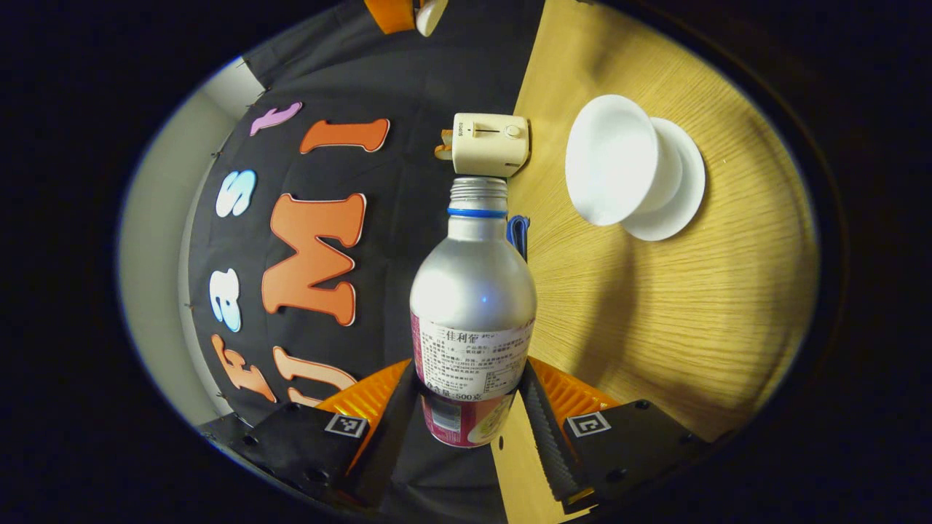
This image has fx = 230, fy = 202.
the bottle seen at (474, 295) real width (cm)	5.4
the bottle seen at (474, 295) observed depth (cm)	8.7
